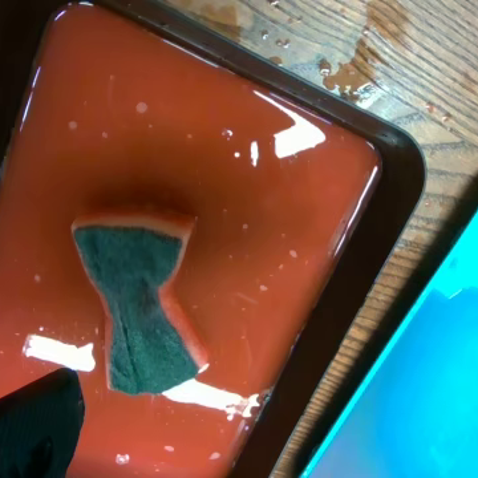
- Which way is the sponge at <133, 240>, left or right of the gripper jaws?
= left
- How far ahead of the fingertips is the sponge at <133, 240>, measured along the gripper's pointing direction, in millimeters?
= 102
